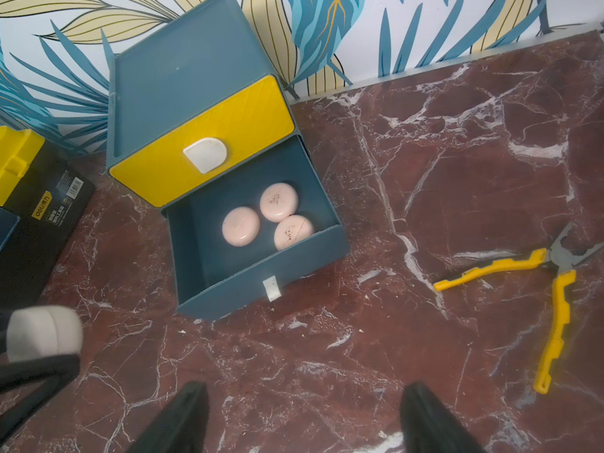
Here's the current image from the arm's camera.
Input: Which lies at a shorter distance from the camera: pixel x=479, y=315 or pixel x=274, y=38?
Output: Pixel x=479, y=315.
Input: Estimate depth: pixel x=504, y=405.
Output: 295 millimetres.
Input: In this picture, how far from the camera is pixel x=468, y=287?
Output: 352 millimetres.
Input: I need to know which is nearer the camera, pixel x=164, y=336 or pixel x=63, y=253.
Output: Pixel x=164, y=336.
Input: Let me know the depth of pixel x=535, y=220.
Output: 361 millimetres.
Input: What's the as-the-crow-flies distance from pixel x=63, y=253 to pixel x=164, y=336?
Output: 345 millimetres.
